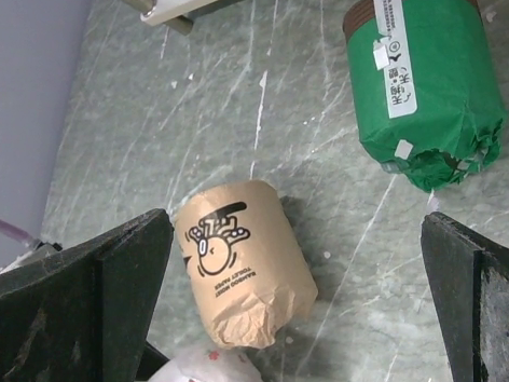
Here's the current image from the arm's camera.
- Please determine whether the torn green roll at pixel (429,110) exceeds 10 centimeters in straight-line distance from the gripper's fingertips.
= yes
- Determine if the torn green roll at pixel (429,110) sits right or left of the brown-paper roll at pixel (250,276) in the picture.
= right
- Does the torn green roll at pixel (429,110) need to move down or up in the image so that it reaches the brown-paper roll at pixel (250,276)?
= down
